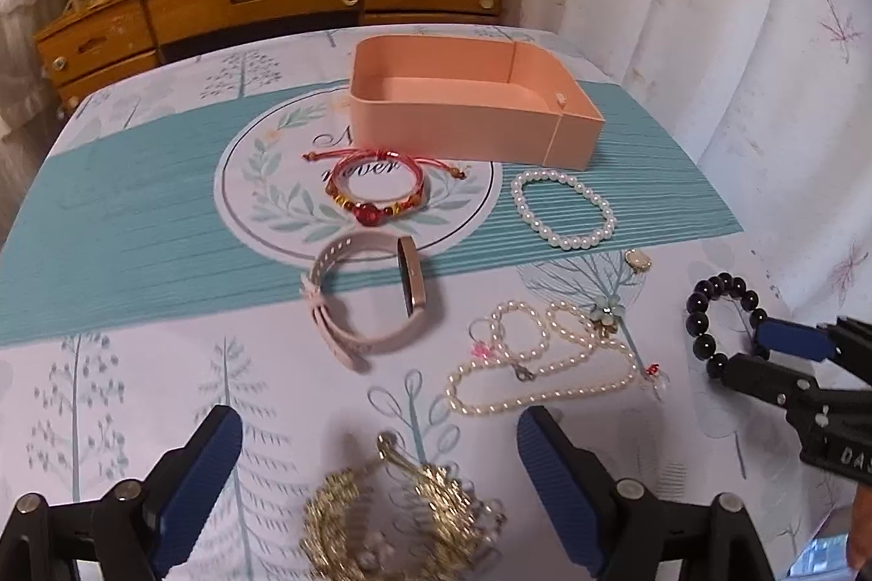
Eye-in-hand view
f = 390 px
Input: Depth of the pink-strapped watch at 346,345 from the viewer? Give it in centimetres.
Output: 18 centimetres
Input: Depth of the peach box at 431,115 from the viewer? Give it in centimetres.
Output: 23 centimetres
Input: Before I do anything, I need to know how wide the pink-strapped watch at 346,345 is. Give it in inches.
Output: 2 inches
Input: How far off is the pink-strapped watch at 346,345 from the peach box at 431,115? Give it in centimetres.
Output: 15 centimetres
